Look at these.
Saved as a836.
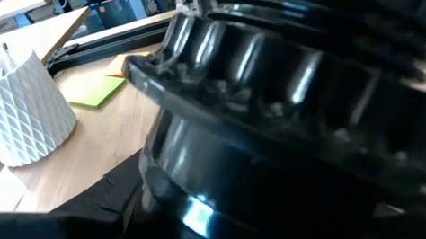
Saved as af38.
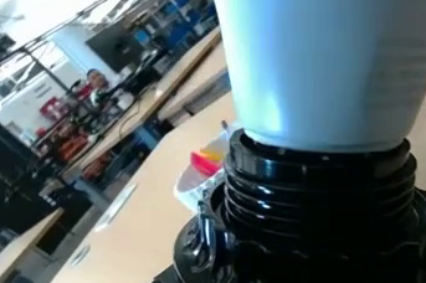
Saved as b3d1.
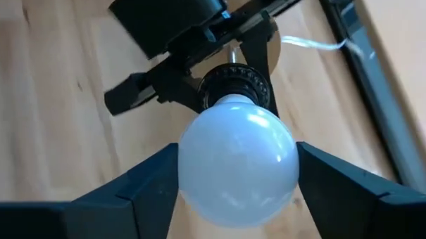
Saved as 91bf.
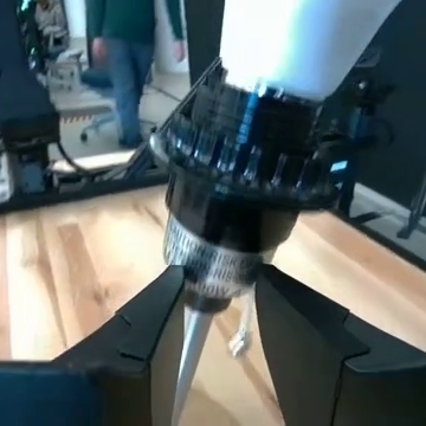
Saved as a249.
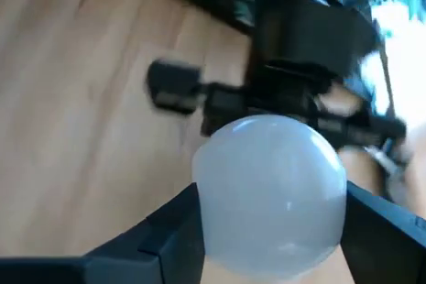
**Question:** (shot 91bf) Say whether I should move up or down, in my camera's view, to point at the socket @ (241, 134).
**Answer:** up

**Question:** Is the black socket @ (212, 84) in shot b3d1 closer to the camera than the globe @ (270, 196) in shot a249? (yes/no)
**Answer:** No

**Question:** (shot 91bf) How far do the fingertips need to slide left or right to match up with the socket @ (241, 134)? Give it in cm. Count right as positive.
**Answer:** +0.2

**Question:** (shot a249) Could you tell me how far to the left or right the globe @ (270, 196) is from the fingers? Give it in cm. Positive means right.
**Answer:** -0.3

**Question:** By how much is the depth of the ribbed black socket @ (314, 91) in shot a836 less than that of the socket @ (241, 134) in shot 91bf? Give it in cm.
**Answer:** 3.3

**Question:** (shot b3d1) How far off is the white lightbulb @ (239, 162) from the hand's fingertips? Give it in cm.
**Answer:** 1.8

